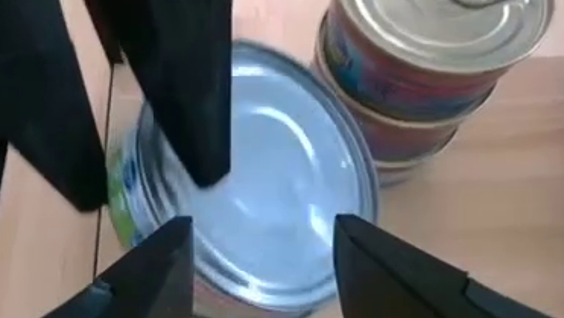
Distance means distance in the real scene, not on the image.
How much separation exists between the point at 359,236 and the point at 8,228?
294 mm

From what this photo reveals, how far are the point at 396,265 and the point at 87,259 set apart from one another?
0.273 meters

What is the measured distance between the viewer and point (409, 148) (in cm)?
25.5

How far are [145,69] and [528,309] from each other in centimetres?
7.9

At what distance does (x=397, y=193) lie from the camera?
30.5 centimetres

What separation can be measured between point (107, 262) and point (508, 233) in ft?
0.749

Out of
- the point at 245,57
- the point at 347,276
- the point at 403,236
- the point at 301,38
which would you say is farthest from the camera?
the point at 301,38

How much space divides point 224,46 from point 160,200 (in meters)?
0.045

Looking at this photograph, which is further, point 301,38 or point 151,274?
point 301,38

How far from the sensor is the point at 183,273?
85mm

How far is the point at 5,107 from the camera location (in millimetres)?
127

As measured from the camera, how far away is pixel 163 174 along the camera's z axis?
13.4 centimetres

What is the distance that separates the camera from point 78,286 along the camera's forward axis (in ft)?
0.988

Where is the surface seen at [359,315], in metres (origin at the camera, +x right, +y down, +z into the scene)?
(0.014, 0.029, 0.095)

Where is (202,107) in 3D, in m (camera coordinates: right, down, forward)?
(-0.018, -0.012, 0.111)

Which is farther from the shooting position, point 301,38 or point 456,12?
point 301,38

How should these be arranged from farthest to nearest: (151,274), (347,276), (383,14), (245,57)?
(383,14)
(245,57)
(347,276)
(151,274)

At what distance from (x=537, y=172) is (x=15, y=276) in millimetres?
330

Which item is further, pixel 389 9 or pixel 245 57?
pixel 389 9

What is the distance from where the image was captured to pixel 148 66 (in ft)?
0.332

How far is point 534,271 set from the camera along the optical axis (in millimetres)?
293

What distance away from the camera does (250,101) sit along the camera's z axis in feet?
0.546

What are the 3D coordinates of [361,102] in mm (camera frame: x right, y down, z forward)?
(35, -26, 231)
